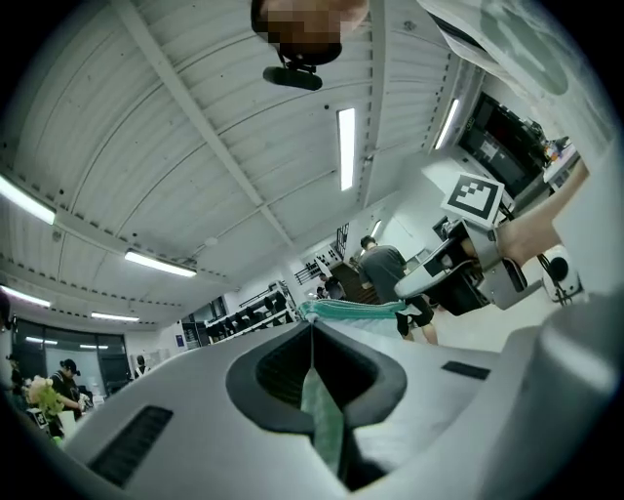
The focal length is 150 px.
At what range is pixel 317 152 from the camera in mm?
1934

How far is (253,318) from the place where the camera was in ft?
8.747

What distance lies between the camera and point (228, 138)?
122.4cm

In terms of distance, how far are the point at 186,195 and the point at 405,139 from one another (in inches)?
158.21

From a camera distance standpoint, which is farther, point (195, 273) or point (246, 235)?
point (246, 235)

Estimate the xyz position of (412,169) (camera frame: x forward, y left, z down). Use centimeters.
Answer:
(293.7, -250.5, -198.5)

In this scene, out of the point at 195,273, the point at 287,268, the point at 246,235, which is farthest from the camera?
the point at 287,268

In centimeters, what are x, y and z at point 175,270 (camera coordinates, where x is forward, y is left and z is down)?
(177.0, 204.4, 30.1)

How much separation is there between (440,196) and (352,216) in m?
2.166

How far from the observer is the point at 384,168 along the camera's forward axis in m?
2.938

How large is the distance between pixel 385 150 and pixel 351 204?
1.525 meters

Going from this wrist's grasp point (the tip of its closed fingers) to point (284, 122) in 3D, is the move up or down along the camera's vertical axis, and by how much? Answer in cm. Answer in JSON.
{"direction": "up", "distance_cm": 151.3}

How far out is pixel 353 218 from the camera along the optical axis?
3.745 metres

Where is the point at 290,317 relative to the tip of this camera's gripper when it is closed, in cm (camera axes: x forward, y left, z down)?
(242.5, 38.6, 117.9)

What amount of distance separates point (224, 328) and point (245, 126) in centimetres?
348.4

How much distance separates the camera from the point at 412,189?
10.702 feet

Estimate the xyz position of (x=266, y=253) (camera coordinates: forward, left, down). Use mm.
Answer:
(3577, 1097, 81)

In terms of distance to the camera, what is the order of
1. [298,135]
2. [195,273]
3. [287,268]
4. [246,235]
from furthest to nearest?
[287,268]
[246,235]
[195,273]
[298,135]

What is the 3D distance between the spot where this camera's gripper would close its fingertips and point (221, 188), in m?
2.139

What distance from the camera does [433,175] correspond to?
2655 millimetres

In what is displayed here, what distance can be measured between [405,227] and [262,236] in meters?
4.199

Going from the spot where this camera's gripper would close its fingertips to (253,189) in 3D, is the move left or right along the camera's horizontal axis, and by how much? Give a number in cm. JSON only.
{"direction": "left", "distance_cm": 74.7}

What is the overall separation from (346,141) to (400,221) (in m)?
3.755

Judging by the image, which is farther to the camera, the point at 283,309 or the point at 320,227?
the point at 320,227

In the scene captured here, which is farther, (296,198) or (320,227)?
(320,227)

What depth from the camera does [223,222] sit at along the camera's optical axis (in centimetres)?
213.6

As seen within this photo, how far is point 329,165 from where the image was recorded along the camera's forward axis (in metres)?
2.241
